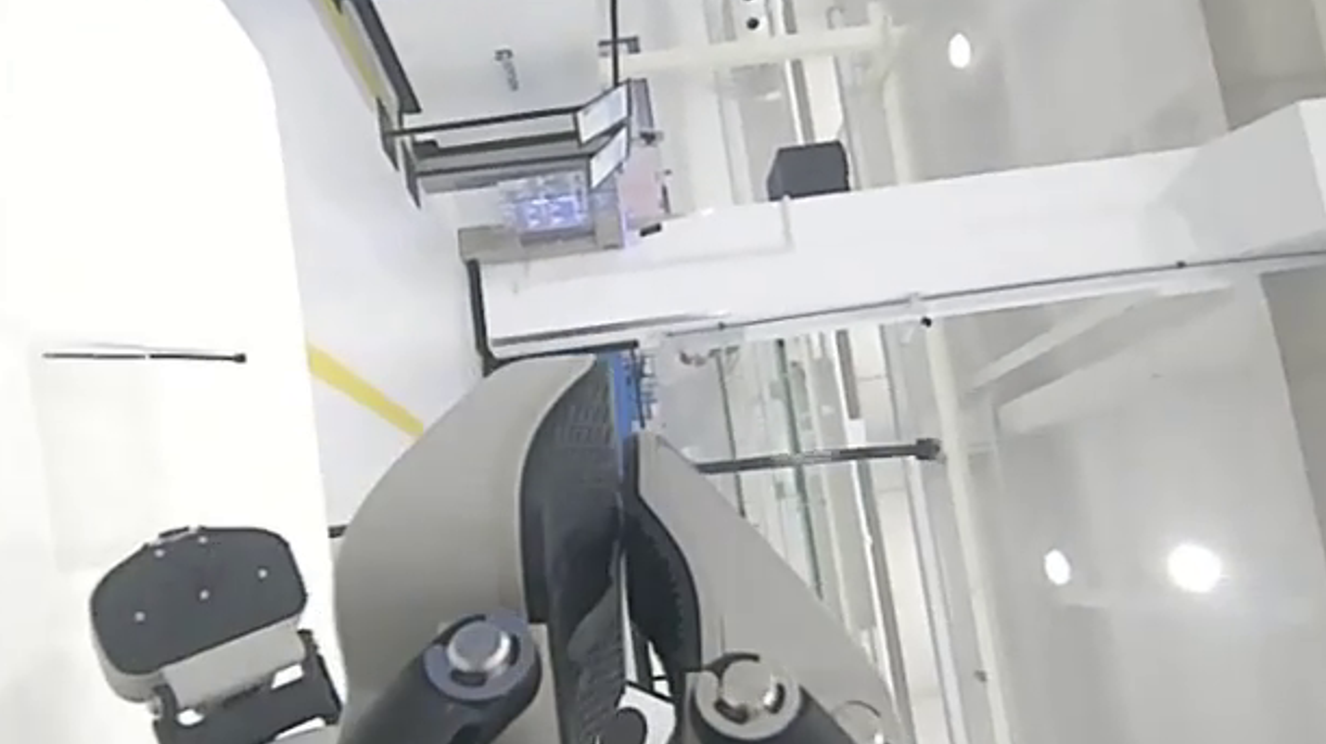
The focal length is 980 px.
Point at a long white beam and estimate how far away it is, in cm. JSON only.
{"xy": [1292, 183], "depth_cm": 251.6}
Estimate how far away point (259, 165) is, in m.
0.67
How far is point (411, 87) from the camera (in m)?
3.49
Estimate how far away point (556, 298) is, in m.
3.85
